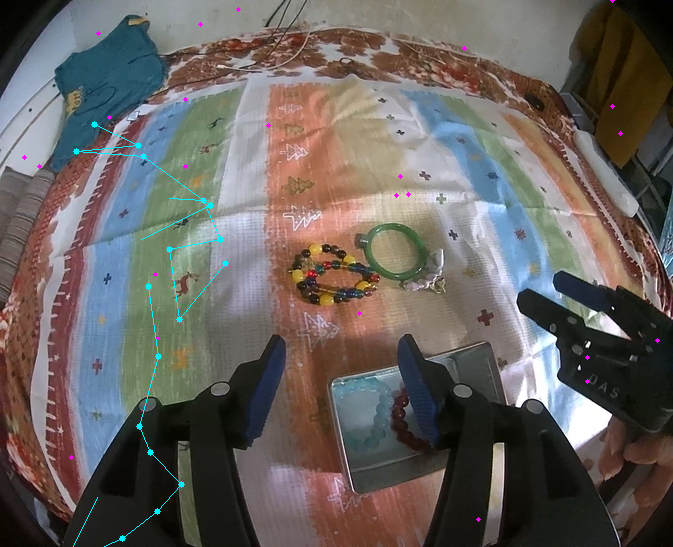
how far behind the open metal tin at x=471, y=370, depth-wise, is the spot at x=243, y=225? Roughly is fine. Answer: 0.07 m
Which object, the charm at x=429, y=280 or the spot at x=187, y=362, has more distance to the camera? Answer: the charm at x=429, y=280
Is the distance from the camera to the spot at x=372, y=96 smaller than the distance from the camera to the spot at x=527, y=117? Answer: yes
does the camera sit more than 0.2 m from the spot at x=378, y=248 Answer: yes
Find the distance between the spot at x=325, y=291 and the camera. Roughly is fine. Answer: 0.26 m
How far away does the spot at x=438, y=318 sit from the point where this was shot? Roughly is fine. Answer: 0.27 m
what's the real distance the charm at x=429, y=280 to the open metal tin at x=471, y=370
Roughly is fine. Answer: 0.11 m
